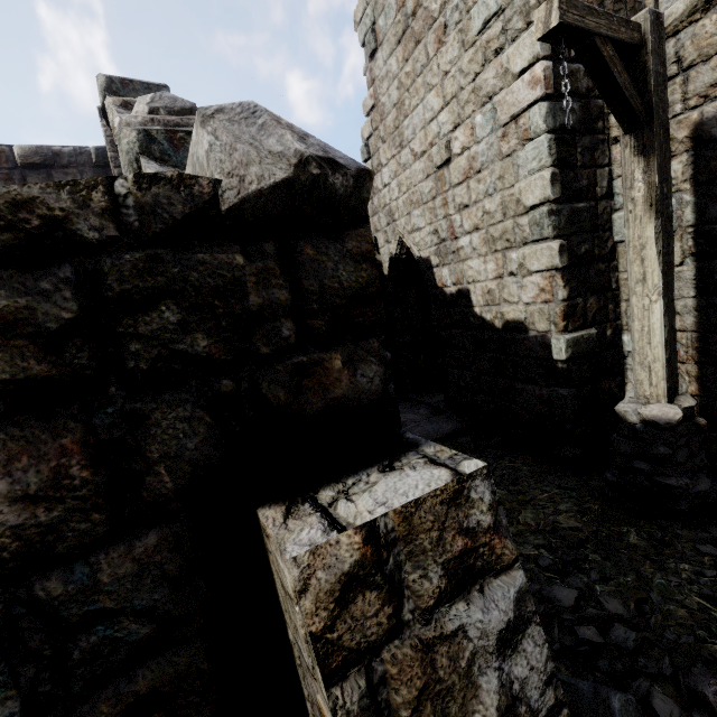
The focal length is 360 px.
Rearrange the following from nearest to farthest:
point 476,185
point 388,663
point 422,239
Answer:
point 388,663, point 476,185, point 422,239

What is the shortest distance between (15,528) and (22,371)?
1.57 ft

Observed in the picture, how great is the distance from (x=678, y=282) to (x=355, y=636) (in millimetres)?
5489

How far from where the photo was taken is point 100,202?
3.70ft

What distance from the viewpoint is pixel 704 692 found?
1.99 m

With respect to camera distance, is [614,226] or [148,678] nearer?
[148,678]

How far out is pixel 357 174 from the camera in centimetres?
152

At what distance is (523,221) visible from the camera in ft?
16.4

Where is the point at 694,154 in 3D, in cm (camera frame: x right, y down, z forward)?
(376, -229, 402)

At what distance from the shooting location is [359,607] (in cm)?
107

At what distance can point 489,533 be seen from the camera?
1268 millimetres

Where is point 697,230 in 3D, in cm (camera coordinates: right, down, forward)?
(391, -148, 414)

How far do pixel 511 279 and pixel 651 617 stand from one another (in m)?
4.20

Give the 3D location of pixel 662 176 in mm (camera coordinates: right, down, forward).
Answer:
(2837, -1698, 3344)

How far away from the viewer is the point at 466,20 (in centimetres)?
513

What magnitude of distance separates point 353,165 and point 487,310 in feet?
16.6

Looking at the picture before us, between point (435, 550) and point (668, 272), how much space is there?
12.9 feet

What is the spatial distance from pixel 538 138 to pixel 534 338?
2588 millimetres

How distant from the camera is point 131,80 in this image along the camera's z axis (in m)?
5.01

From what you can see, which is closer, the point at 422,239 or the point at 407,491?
the point at 407,491

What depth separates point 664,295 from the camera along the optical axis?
11.5 ft

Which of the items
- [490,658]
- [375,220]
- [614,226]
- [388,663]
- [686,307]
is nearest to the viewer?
[388,663]

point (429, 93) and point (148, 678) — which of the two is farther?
point (429, 93)
